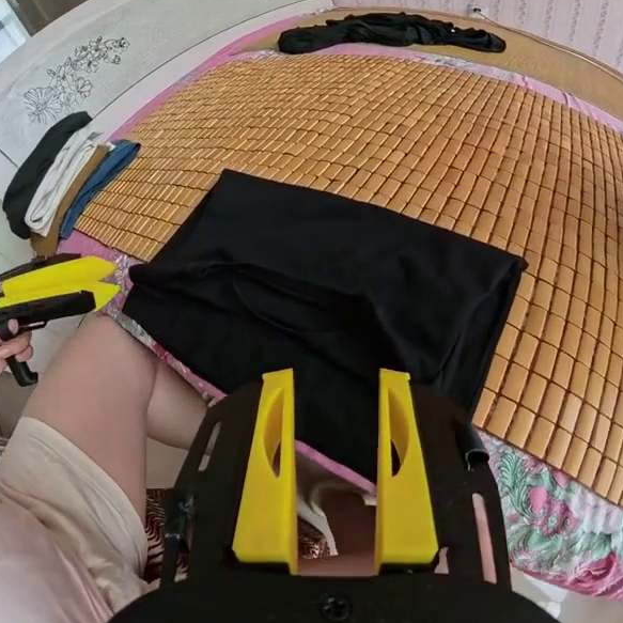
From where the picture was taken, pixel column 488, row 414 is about 266 mm away.
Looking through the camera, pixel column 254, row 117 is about 662 mm away.
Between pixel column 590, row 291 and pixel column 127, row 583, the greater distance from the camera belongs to pixel column 590, row 291.
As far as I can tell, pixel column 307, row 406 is 316 mm from the camera.
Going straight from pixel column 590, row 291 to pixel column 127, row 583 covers 657 mm.
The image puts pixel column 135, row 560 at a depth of 257 mm.
